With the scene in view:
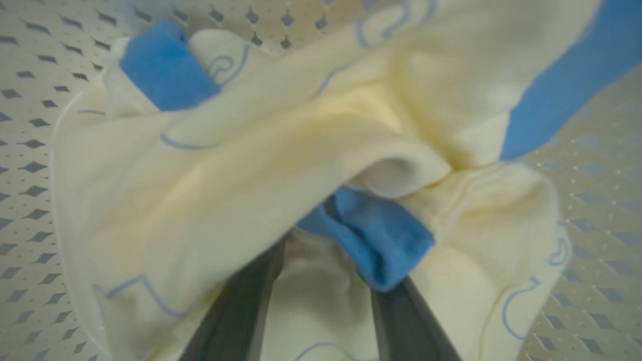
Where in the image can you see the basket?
(30, 151)

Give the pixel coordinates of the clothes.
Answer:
(250, 165)

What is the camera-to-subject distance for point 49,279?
5.15 inches
